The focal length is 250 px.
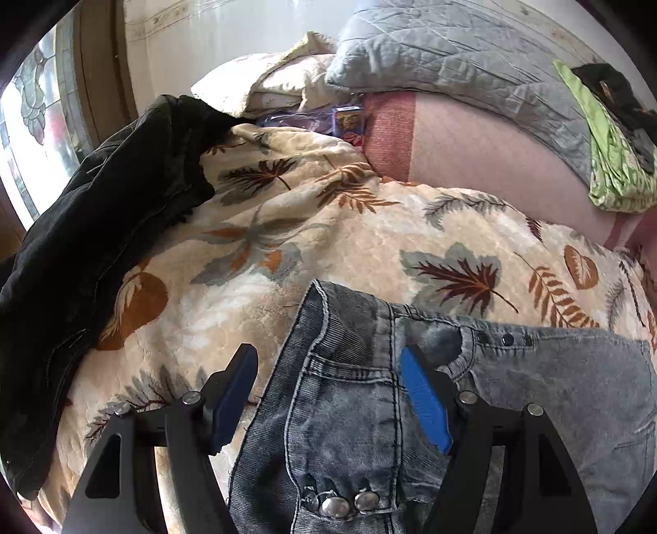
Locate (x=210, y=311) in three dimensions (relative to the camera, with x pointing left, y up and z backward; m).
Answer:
(0.105, -0.026, -0.209)

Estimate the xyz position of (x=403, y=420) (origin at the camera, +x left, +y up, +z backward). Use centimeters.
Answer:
(-4.5, -8.1, -12.7)

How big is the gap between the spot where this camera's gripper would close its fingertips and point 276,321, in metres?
0.08

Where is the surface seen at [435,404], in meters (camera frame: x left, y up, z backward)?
(-0.036, -0.041, -0.072)

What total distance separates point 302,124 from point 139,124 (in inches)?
12.07

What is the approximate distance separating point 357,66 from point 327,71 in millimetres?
58

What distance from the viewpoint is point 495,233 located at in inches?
12.47

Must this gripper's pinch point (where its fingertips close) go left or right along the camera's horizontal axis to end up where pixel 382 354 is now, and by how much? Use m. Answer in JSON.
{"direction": "right", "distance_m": 0.040}

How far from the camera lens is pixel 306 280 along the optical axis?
0.789ft

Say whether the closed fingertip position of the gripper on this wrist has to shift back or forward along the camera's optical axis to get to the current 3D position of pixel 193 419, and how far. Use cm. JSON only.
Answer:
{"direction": "back", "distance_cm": 6.8}

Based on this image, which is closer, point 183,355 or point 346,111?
point 183,355

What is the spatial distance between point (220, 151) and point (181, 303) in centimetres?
36.6

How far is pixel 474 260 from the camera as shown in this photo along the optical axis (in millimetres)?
284

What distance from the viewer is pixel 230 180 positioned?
0.36 metres

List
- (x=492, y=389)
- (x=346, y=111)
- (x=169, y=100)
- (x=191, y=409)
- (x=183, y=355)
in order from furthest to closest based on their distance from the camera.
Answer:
(x=346, y=111) > (x=169, y=100) > (x=183, y=355) > (x=492, y=389) > (x=191, y=409)

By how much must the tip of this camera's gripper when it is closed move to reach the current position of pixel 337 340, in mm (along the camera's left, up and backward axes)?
(-7, -6, -44)

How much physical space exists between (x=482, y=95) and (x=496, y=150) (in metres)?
0.11

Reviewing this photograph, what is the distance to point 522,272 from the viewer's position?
26.9 cm

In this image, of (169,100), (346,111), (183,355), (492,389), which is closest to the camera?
(492,389)

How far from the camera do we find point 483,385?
159 millimetres

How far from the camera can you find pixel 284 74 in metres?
0.35

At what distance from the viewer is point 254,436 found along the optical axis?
5.60 inches

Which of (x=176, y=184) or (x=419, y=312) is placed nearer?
(x=419, y=312)

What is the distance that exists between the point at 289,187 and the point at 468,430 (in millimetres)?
353

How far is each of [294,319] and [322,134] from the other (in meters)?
0.39

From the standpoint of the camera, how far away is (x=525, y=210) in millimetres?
395

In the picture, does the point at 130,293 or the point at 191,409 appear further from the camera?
the point at 130,293
